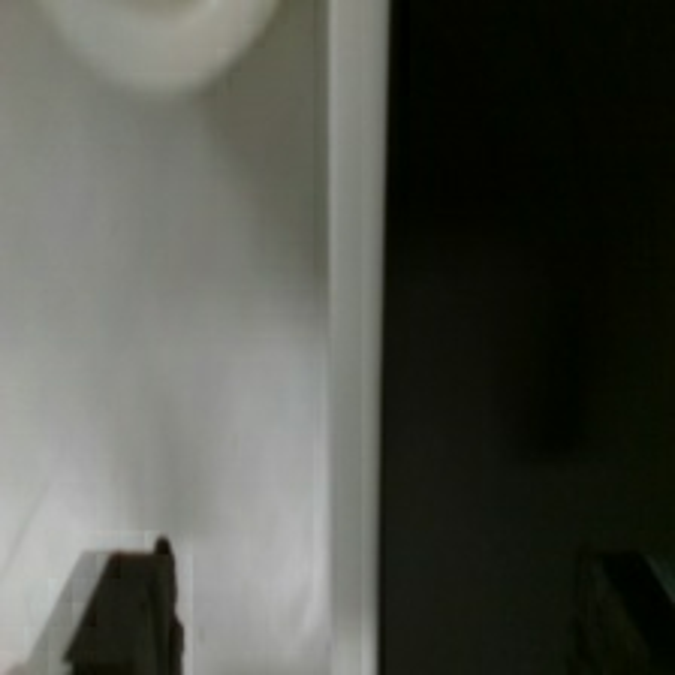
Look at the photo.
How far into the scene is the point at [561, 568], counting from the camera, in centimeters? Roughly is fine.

12 centimeters

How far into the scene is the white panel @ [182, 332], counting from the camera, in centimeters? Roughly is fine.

11 centimeters

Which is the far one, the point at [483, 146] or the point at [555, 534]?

the point at [555, 534]

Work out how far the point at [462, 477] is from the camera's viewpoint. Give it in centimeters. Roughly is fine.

12 centimeters

